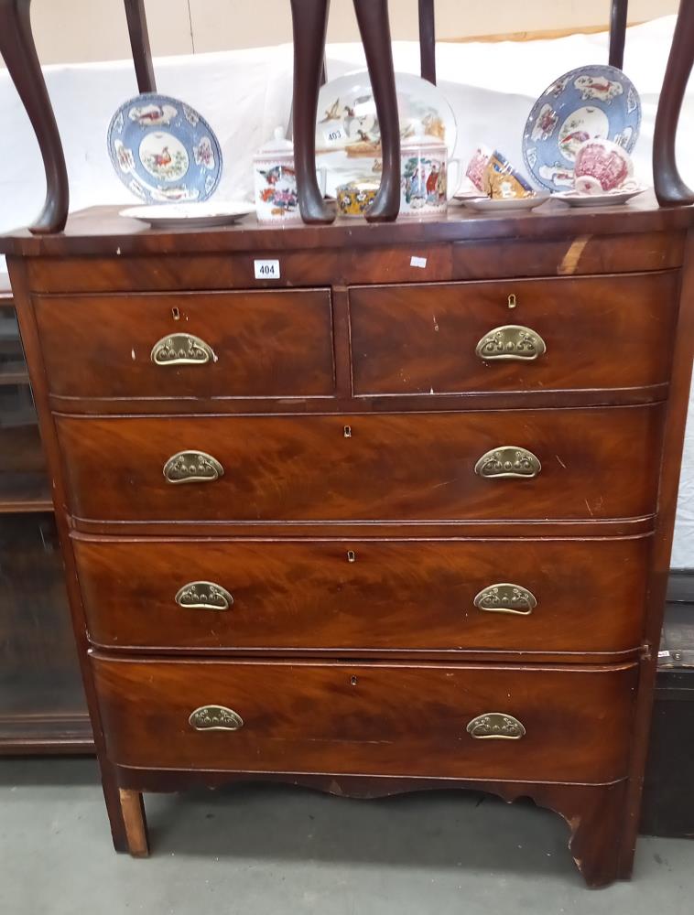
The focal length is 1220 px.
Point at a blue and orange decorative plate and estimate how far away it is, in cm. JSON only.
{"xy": [579, 121], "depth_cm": 209.1}
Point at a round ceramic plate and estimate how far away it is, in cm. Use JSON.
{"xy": [362, 123], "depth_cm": 210.9}
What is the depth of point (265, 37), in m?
2.436
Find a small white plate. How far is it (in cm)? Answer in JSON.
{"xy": [189, 214], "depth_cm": 194.1}
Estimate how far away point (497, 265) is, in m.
1.819
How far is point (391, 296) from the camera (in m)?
1.849
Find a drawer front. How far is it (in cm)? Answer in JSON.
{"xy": [363, 464], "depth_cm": 193.9}
